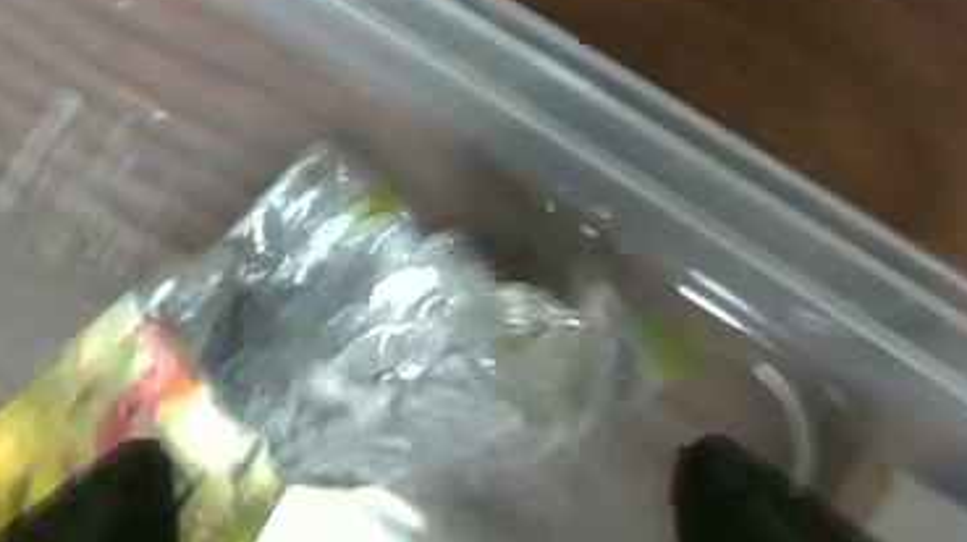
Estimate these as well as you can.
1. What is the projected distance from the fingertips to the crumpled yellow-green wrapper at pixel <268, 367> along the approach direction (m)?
approx. 0.087 metres
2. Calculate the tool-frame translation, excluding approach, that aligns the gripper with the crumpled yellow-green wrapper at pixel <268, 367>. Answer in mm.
left 34 millimetres, then down 53 millimetres
